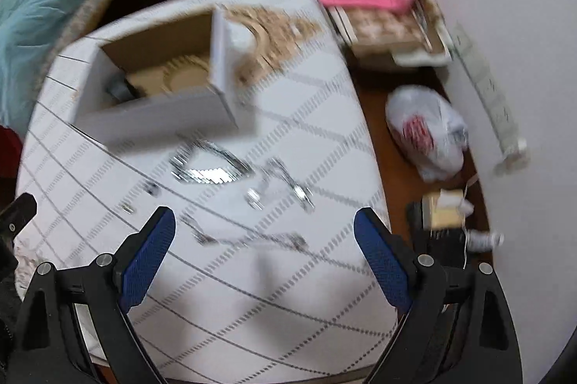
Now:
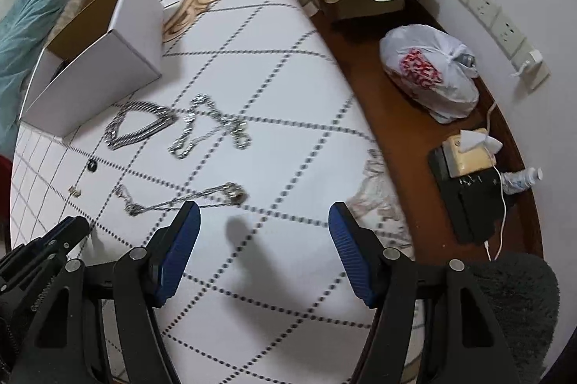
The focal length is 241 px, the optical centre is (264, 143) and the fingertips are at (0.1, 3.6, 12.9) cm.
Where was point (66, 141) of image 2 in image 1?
[111, 150]
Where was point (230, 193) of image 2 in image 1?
[294, 241]
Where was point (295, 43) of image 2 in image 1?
[352, 131]
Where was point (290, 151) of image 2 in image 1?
[340, 220]
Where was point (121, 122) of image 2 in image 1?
[190, 157]
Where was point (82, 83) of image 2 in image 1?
[157, 117]
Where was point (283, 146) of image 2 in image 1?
[336, 216]
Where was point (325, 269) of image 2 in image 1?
[351, 294]
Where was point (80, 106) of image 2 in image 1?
[140, 128]
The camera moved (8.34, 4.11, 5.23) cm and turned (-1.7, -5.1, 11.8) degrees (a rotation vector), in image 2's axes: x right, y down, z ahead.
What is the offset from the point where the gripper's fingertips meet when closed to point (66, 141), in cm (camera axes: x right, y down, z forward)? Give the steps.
In image 1: (111, 150)
Lens distortion: too large to triangulate
Estimated depth ≈ 22.5 cm
Right of the camera ≈ -24.8 cm
Down from the camera ≈ -0.3 cm
From the fingertips = (right, down, depth) - fingertips = (-24.8, -0.3, 22.5) - (0.1, 3.6, 12.9) = (-24.9, -3.9, 9.6) cm
Between the fingers? no
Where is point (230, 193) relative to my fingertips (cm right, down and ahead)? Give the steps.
In image 1: (294, 241)
Lens distortion: small
Corrected for the turn = (294, 241) rotated by (1.7, 5.1, -11.8) degrees = (334, 224)
Shift in x = 334 - 230 = 104 px
Pixels from centre = 334 - 264 = 70 px
Depth = (focal length · move right - pixels from centre · move ahead) / shift = (241 · 8.34 - 70 · 5.23) / 104 = (2009.94 - 366.1) / 104 = 1643.84 / 104 = 15.8 cm
Right of the camera = (x - centre x) · depth / focal length = (230 - 264) · 15.8 / 241 = -2.2 cm
Down from the camera = (y - centre y) · depth / focal length = (193 - 143) · 15.8 / 241 = 3.3 cm
From the fingertips = (right, down, depth) - fingertips = (-2.2, 3.3, 15.8) - (0.1, 3.6, 12.9) = (-2.3, -0.3, 2.9) cm
Between the fingers? no
